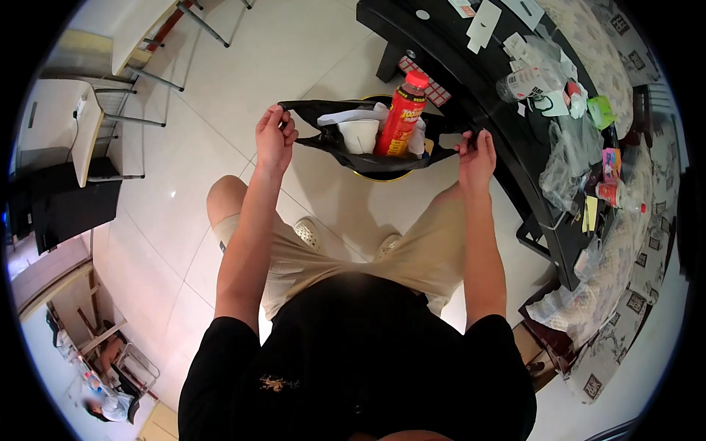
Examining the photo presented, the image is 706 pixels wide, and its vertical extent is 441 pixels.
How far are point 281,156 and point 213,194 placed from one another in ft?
0.73

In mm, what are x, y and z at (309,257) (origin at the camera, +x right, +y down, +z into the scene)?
(-95, 72, 529)

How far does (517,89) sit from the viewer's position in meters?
0.29

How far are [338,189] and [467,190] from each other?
541 mm

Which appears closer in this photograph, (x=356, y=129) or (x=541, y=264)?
(x=356, y=129)

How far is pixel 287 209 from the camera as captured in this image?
0.89 meters

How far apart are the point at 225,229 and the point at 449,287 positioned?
0.54 m

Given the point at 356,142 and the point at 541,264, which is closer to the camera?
the point at 356,142

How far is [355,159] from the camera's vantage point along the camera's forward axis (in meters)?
0.48

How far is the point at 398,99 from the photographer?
14.04 inches

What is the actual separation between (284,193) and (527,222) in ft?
3.60

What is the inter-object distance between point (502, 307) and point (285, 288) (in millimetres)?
480

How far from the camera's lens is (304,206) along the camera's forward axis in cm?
88.5

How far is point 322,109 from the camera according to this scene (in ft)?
1.36

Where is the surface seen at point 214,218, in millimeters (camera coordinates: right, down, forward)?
(-316, -19, 459)

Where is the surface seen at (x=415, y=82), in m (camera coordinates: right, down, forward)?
(0.116, -0.252, 0.322)

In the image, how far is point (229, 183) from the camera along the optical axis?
473 mm

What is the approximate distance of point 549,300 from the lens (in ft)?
2.62

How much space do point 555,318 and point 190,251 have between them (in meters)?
1.97

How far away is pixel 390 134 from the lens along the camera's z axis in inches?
16.73
